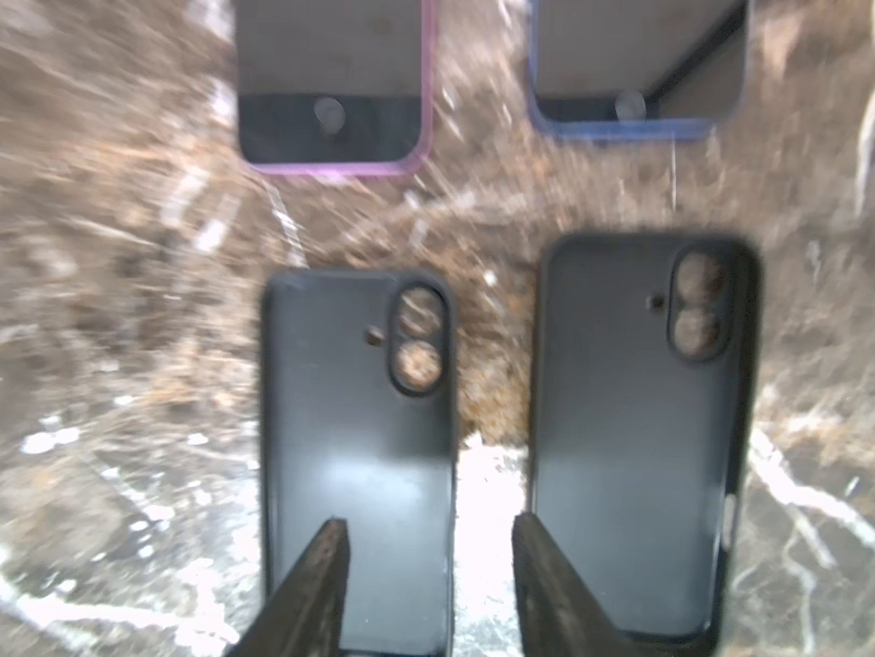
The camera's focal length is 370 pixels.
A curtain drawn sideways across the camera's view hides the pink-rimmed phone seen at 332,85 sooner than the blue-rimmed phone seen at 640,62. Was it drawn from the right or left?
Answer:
Left
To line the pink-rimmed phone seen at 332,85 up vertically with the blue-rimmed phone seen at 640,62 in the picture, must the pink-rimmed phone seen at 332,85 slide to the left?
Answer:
No
